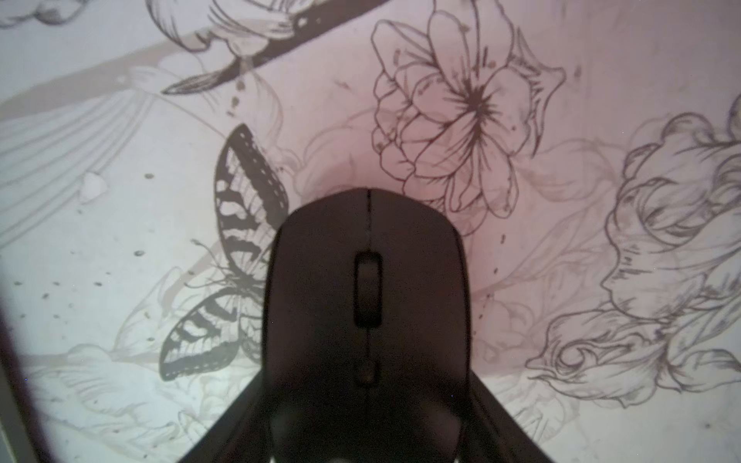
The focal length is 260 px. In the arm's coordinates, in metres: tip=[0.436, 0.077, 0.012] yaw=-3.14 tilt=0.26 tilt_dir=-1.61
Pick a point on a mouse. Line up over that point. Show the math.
Mouse: at (366, 317)
Going straight down, the gripper lands at: (365, 375)
Error right in the picture ≈ -0.001 m
Error up in the picture ≈ 0.035 m
Picture right, in the arm's axes = (cos(yaw), sin(yaw)) = (cos(-3.14), sin(-3.14)) = (-1.000, -0.002)
Picture up, in the arm's axes = (-sin(yaw), cos(yaw)) = (0.002, -1.000)
Move = error right × picture right + error up × picture up = -0.001 × (-1.000, -0.002) + 0.035 × (0.002, -1.000) = (0.001, -0.035) m
Goal = tip + move = (0.436, 0.077) + (0.001, -0.035) = (0.437, 0.042) m
Length of the move = √(0.001² + (-0.035)²) = 0.035 m
Lined up to begin with (within 0.02 m)? 0.035 ≥ 0.02, so no
